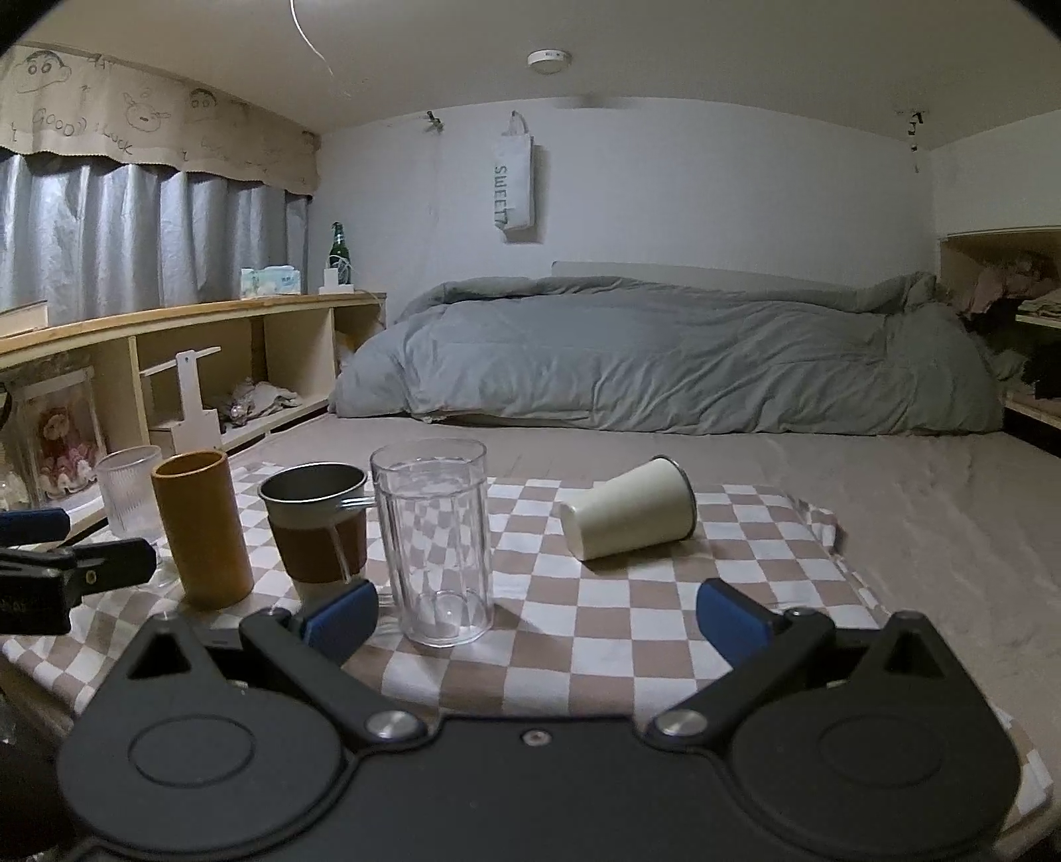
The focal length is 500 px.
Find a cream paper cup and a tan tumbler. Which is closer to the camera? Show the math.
Cream paper cup: pixel (642, 507), depth ≈ 41.7 cm
Tan tumbler: pixel (193, 483), depth ≈ 30.7 cm
Depths: 30.7 < 41.7
Answer: tan tumbler
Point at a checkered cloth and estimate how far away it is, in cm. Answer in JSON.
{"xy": [605, 636], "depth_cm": 32.8}
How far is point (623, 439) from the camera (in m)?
1.072
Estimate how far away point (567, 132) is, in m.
1.318
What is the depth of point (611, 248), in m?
1.425
